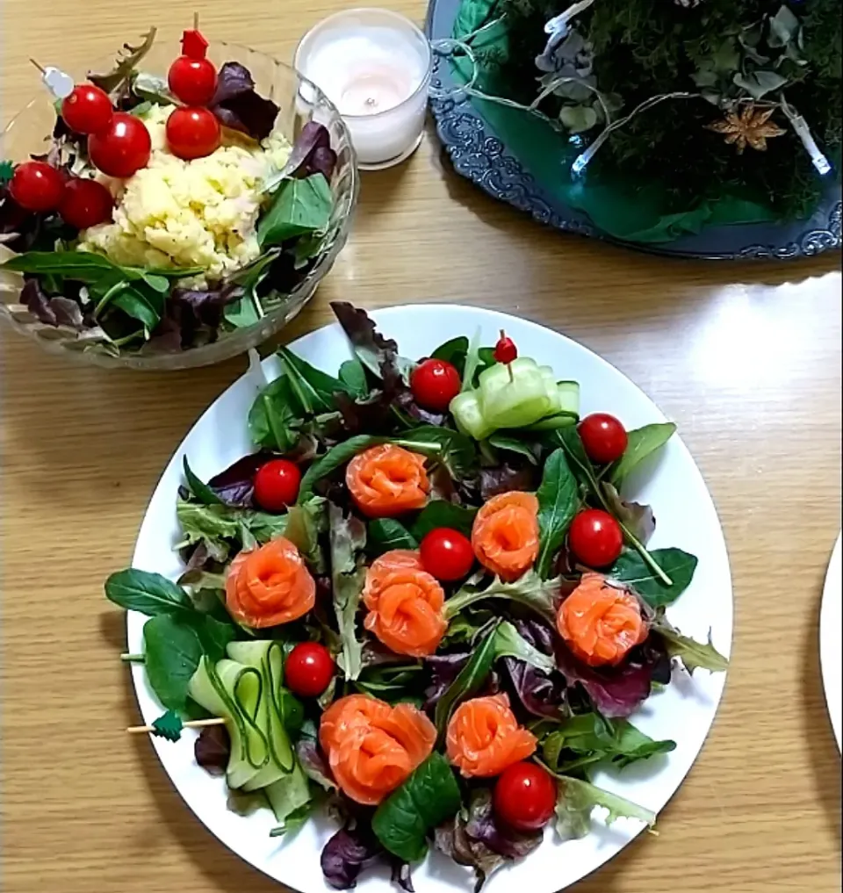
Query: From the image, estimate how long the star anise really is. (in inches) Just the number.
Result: 1.5
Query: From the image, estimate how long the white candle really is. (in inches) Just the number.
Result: 3.1
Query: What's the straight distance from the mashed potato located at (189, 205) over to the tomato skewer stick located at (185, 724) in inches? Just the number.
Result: 9.1
